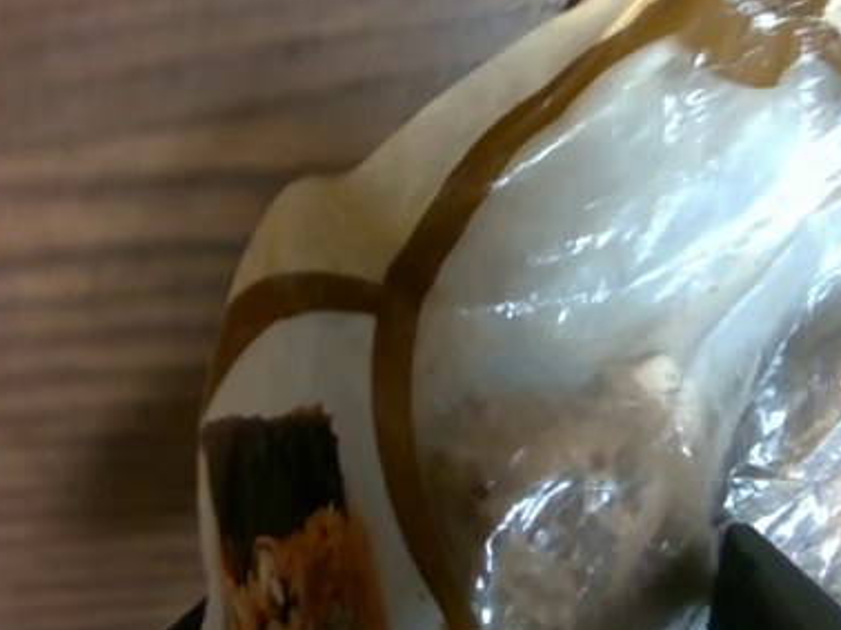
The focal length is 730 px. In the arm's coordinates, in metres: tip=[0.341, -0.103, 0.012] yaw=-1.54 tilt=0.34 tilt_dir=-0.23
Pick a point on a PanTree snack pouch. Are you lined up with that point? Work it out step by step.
PanTree snack pouch: pixel (626, 323)
Spot straight below the gripper: (501, 570)
Error right in the picture: about 0.016 m
Error up in the picture: about 0.033 m
Picture right, in the arm's axes = (cos(yaw), sin(yaw)) = (cos(-1.54), sin(-1.54)) = (0.031, -1.000)
Picture up, in the arm's axes = (-sin(yaw), cos(yaw)) = (1.000, 0.031)
Move = error right * picture right + error up * picture up = 0.016 * (0.031, -1.000) + 0.033 * (1.000, 0.031) = (0.033, -0.015) m
Target = tip + move = (0.341, -0.103) + (0.033, -0.015) = (0.374, -0.118) m
Length of the move = sqrt(0.033^2 + (-0.015)^2) = 0.036 m
Lined up (within 0.02 m)? 0.036 >= 0.02, so no
